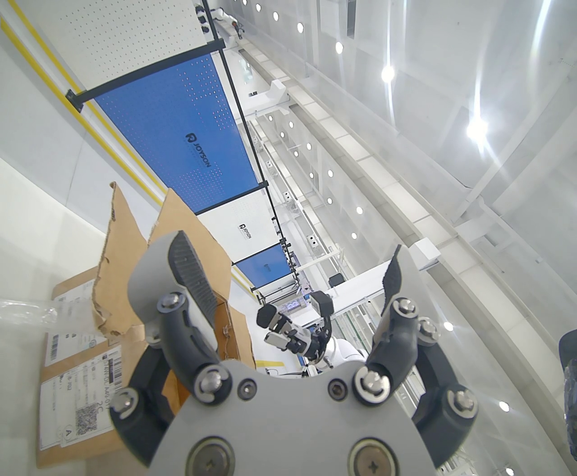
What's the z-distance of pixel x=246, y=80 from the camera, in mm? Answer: It's about 10630 millimeters away.
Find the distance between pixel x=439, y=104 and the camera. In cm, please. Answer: The depth is 587.1 centimeters.
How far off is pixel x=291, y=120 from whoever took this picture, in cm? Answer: Estimated at 1047.2 centimeters.
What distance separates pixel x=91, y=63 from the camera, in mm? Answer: It's 1367 millimeters away.
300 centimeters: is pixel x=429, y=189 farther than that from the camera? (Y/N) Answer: Y.
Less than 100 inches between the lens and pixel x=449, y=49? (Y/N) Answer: N.
